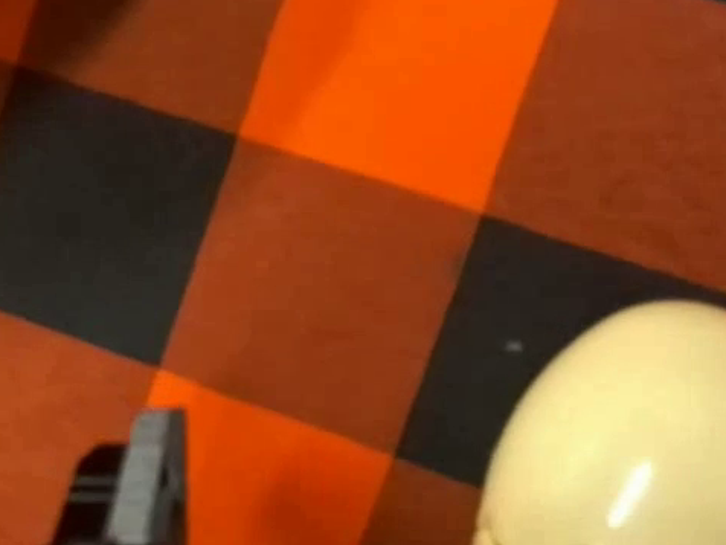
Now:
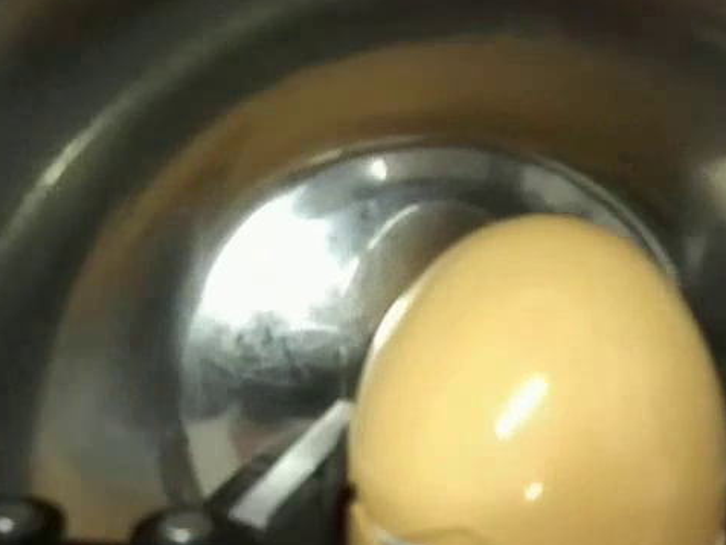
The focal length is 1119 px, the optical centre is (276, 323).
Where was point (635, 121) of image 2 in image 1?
out of view
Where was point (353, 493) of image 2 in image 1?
moved
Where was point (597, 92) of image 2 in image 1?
out of view
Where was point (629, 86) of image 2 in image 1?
out of view
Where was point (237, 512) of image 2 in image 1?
on the gripper
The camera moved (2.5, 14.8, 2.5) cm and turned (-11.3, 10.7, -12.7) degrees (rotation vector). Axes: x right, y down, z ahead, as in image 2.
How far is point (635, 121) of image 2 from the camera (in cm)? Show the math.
In image 1: out of view, so can't triangulate
Estimated depth ≈ 17.1 cm
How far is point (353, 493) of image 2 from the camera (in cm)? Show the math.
In image 1: it moved, so can't triangulate
Estimated depth ≈ 14.3 cm
